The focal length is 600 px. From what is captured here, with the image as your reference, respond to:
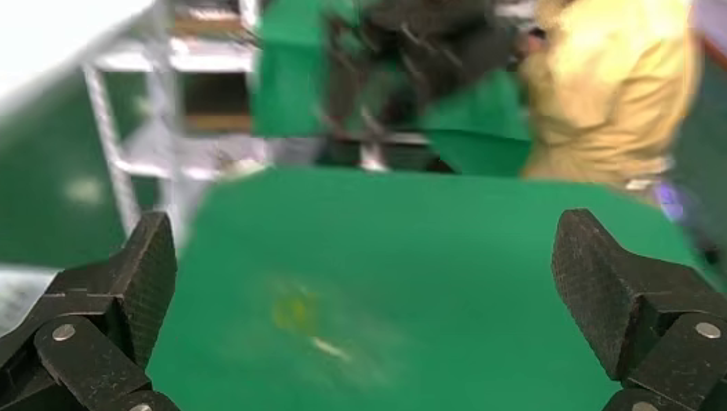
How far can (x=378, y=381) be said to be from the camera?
1.947 ft

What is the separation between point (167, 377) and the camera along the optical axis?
603 mm

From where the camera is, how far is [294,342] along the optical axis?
2.084 ft

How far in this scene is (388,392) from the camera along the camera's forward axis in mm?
584

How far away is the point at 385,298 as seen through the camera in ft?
2.237

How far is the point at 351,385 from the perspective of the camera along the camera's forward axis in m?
0.590

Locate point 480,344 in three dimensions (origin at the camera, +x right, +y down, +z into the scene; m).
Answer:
(0.118, 0.142, 0.628)

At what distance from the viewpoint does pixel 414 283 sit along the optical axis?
0.699 meters

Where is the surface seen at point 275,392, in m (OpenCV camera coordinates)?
(-0.087, 0.183, 0.586)

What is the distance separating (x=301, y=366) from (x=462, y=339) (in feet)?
0.552

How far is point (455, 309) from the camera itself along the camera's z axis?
66.5 centimetres

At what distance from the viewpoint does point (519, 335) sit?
0.636m

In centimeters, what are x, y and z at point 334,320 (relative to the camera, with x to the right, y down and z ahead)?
(-3.3, 12.5, 65.7)
